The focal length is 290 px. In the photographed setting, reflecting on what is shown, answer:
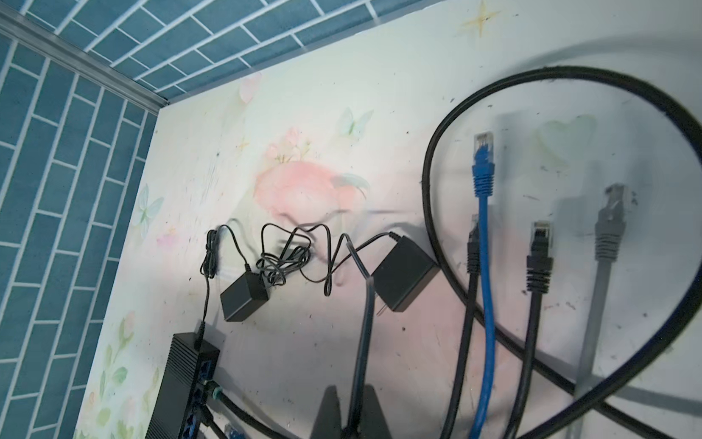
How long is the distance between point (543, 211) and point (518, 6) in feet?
0.575

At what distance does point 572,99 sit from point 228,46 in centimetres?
48.1

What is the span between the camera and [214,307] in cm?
38.0

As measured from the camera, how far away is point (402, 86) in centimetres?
30.6

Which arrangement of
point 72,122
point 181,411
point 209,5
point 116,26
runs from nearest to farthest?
point 181,411 → point 209,5 → point 116,26 → point 72,122

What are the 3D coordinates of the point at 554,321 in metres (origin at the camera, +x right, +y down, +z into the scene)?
(0.137, 0.065, 0.192)

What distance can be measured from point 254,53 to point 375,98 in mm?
280

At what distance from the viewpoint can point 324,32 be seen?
0.418 m

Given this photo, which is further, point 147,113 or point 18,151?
point 147,113

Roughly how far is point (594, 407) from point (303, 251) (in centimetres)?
25.3

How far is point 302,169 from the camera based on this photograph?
0.355m

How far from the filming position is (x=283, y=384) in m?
0.292

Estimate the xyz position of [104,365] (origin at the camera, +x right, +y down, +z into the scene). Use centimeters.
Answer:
(-45.8, 25.4, 50.9)

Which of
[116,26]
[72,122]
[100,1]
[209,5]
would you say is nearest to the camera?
[209,5]

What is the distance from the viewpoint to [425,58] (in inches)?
11.81

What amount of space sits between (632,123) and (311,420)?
336mm

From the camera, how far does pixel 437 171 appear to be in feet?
0.859

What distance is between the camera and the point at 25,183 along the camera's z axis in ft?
1.670

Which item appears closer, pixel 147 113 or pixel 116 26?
pixel 116 26

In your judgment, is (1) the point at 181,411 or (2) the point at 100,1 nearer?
(1) the point at 181,411

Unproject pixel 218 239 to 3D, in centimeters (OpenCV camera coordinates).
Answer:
(-19.2, 2.8, 41.1)

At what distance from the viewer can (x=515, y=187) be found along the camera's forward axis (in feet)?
0.741

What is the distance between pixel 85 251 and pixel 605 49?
32.77 inches
